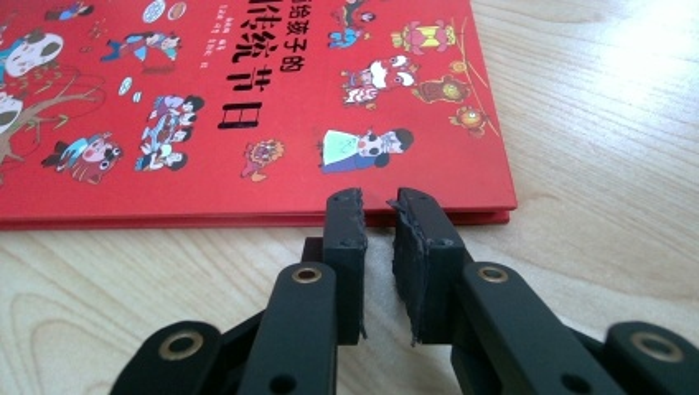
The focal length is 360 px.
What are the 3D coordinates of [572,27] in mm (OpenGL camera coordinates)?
(97, 74, -153)

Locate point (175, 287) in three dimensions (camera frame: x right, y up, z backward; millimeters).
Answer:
(-55, -29, -113)

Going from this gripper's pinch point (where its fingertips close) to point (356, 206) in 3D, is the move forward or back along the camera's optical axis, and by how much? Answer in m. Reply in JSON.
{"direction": "back", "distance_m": 0.028}

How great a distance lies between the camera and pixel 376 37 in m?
0.146

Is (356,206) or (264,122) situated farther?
(264,122)

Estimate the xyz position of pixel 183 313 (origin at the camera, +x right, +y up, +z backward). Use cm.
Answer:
(-5.0, -3.5, -10.9)

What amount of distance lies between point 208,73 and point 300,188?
0.070 meters

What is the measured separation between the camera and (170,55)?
153 mm

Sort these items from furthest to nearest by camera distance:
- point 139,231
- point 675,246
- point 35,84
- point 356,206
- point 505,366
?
point 35,84 → point 139,231 → point 675,246 → point 356,206 → point 505,366

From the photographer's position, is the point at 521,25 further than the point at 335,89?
Yes

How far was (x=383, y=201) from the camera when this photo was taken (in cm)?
10.1

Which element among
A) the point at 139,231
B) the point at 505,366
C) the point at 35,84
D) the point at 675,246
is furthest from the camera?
the point at 35,84

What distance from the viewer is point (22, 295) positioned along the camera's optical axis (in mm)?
117

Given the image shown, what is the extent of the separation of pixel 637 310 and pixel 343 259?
8.7cm

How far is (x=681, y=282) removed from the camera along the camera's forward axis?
9.9 cm

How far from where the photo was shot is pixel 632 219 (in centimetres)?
10.9

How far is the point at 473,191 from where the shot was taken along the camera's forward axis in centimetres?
10.8

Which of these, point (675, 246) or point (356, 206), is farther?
point (675, 246)

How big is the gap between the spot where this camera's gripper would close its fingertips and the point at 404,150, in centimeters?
2.4

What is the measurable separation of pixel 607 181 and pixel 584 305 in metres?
0.044

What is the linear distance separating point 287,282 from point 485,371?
0.127 feet

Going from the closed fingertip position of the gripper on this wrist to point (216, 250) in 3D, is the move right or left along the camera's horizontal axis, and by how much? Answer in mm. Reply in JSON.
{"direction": "left", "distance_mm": 52}

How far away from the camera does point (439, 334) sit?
0.246 ft

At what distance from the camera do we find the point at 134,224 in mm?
124

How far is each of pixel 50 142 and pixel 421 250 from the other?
14.7cm

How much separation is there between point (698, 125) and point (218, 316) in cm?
17.2

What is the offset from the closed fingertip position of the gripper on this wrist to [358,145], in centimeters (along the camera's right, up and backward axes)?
(-0.6, 2.4, -0.8)
